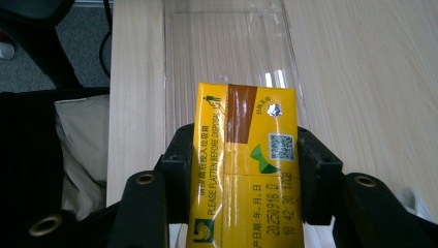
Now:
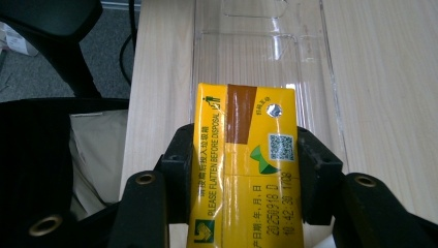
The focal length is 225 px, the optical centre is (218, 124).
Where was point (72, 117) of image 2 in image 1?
[57, 103]
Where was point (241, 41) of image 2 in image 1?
[210, 18]
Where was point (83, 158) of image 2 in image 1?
[70, 140]
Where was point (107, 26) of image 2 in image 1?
[84, 24]
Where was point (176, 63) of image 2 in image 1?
[151, 41]
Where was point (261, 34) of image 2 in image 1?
[229, 10]
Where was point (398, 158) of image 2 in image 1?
[356, 111]
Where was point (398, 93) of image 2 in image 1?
[354, 55]
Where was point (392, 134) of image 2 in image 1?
[350, 91]
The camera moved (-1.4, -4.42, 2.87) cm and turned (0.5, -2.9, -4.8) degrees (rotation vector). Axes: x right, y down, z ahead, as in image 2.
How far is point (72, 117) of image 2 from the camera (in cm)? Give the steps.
In image 1: (57, 103)
Lens distortion: small
With the camera's turn undone = (57, 103) rotated by (-0.5, 2.9, 4.8) degrees = (76, 93)
Disparity in y = 93 - 117 = -24 px
Pixels from centre = 93 - 124 = -31 px
Depth = (focal length * move down - pixels from centre * move ahead) / disparity = (225 * (-4.42) - (-31) * 2.87) / (-24) = (-994.5 - (-88.97)) / (-24) = -905.53 / (-24) = 37.7 cm
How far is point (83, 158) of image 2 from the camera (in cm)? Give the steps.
In image 1: (70, 140)
Lens distortion: small
With the camera's turn undone = (70, 140) rotated by (-0.5, 2.9, 4.8) degrees = (85, 130)
Disparity in y = 130 - 158 = -28 px
Pixels from centre = 130 - 124 = 6 px
Depth = (focal length * move down - pixels from centre * move ahead) / disparity = (225 * (-4.42) - 6 * 2.87) / (-28) = (-994.5 - 17.22) / (-28) = -1011.72 / (-28) = 36.1 cm
